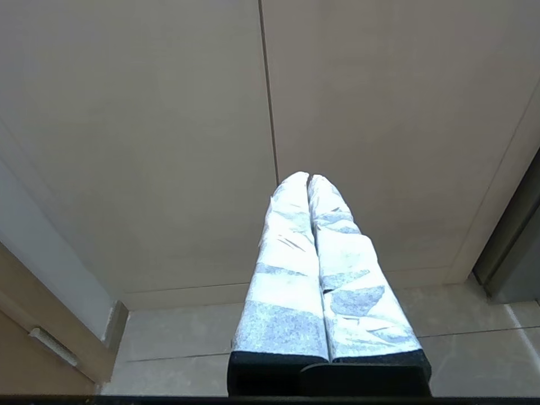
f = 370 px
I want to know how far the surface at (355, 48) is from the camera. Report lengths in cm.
53.4
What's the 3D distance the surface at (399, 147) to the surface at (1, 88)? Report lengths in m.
0.641
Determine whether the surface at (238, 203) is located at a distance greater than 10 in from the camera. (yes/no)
yes
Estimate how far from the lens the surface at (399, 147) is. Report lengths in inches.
26.2
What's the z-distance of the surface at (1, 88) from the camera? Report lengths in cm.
52.6
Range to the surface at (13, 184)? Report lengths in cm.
62.9
